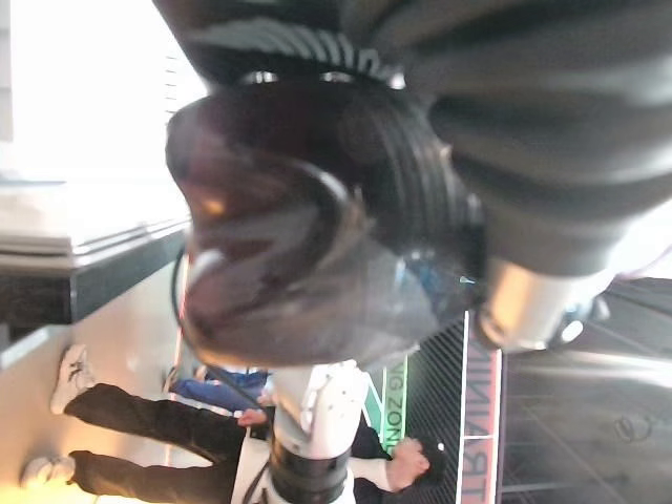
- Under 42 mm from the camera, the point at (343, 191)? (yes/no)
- no
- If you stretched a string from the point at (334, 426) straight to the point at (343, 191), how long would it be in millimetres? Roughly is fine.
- I get 176 mm.
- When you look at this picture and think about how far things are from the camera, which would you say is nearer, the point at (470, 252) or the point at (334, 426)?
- Looks like the point at (470, 252).
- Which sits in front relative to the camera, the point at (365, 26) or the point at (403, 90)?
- Should be the point at (365, 26).
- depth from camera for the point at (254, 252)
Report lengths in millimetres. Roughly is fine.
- I'd estimate 97 mm.
